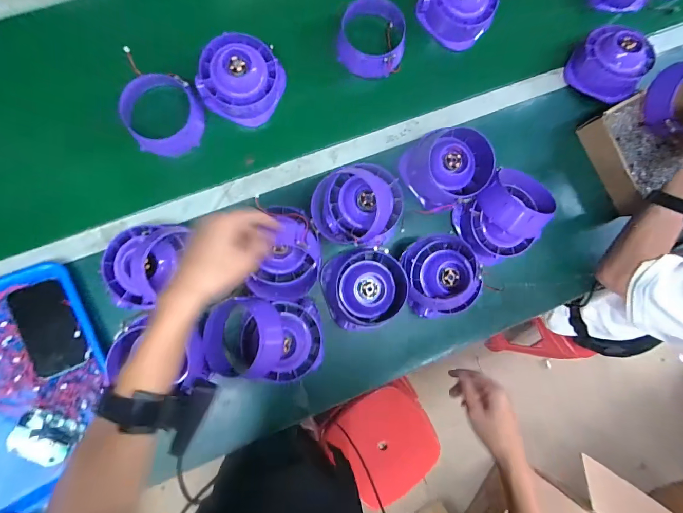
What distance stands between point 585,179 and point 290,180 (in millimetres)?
590

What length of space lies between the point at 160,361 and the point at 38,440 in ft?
1.297

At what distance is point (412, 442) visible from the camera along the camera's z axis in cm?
92.6

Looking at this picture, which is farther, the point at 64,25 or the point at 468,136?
the point at 64,25

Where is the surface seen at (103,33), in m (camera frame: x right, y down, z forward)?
(-0.490, -0.460, 0.716)

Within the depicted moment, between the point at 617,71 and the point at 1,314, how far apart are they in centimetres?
112.3

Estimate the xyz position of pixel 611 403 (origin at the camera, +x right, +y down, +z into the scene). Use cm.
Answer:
(110.5, 60.1, 142.2)

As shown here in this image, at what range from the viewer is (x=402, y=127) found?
657 millimetres

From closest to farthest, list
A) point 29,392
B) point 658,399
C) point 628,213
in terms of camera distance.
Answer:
1. point 29,392
2. point 628,213
3. point 658,399

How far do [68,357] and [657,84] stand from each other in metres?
1.095

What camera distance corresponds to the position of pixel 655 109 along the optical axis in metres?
0.613

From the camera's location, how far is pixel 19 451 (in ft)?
1.703

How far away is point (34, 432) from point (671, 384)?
2023 mm

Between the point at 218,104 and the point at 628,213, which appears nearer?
the point at 218,104

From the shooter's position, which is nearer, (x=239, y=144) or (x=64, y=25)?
(x=64, y=25)

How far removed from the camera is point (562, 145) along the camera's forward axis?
0.716m

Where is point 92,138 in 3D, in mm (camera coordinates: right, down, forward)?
(-581, -275, 811)

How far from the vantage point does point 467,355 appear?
1404mm

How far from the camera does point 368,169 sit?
0.590 meters

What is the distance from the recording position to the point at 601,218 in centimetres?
69.7

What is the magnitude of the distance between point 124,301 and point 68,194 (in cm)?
45.6

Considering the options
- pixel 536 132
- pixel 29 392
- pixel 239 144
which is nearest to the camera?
pixel 29 392

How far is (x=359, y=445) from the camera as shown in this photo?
911mm
